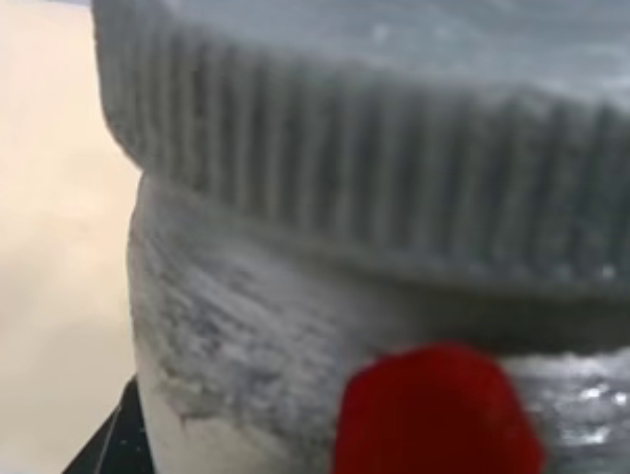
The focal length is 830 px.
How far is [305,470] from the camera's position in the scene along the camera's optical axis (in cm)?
5.4

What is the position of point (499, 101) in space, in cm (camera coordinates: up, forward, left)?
(0.7, 4.6, -1.0)

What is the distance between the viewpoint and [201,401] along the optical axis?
5.5cm

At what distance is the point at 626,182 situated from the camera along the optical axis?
0.046 m

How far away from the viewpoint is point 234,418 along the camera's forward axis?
5.5 centimetres

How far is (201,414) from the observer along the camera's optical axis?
2.18 inches

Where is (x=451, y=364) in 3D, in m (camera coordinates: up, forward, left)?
(-0.008, 0.053, -0.009)

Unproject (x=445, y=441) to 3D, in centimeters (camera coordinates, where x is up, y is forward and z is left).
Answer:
(-1.4, 5.3, -0.9)

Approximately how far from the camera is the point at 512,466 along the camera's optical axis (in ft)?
0.175

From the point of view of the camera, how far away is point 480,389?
5.3 centimetres

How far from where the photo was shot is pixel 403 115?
0.154 feet

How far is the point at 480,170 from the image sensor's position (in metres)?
0.047
